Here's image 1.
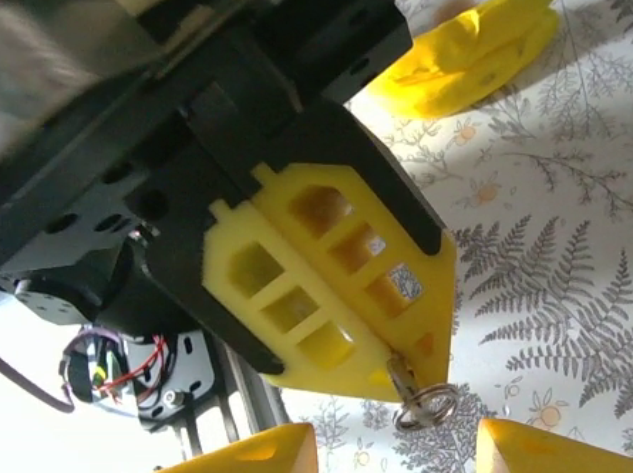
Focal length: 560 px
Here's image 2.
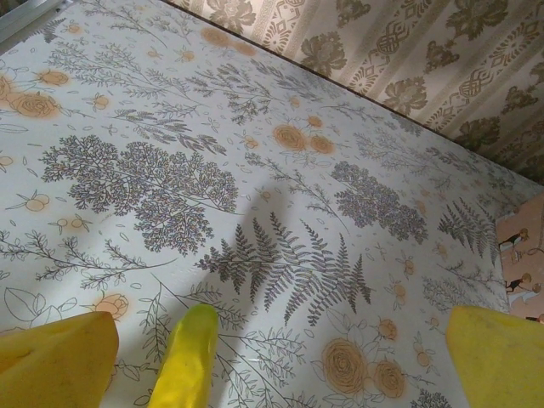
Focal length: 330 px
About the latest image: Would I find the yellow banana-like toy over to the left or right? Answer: Left.
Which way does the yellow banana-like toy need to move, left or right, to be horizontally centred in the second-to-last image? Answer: Left.
